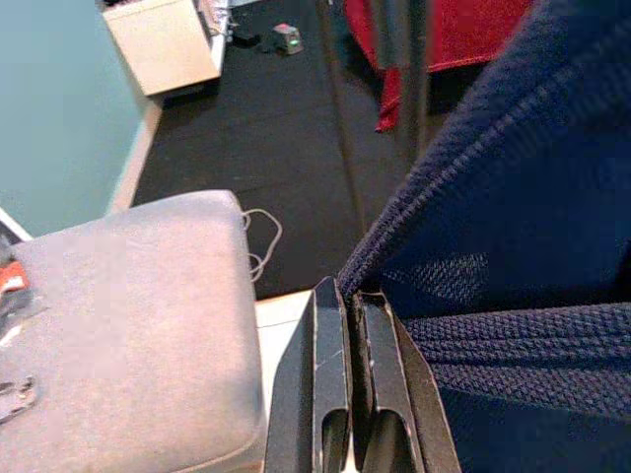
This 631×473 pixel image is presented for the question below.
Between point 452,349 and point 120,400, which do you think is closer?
point 452,349

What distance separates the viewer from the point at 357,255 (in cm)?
9.0

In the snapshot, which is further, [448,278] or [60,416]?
[60,416]

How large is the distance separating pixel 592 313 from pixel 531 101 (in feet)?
0.133

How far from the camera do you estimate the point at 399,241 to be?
0.084m

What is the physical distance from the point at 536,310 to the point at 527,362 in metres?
0.010

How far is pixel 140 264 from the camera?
70.1 centimetres

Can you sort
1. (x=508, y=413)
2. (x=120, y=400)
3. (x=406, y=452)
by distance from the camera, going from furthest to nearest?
(x=120, y=400) > (x=508, y=413) > (x=406, y=452)

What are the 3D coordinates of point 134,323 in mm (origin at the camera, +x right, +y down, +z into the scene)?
(-287, 140, 610)

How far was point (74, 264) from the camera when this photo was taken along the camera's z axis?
738 mm

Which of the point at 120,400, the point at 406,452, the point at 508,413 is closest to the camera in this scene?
the point at 406,452

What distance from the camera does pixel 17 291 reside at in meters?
0.709

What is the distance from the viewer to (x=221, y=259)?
68.9 centimetres

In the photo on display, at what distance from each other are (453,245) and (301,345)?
40 millimetres

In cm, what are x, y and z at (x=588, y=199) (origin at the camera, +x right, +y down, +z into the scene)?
(5.9, -0.7, 8.9)

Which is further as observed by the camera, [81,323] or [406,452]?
[81,323]

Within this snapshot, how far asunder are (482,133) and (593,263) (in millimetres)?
54

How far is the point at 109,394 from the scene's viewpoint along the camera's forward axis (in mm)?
533

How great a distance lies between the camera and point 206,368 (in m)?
0.538

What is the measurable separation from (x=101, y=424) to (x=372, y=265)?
22.26 inches

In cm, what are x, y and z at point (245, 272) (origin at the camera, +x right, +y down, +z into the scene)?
(-13.5, 7.1, 71.6)

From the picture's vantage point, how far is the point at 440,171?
7.1 cm

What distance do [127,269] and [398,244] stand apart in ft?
2.340
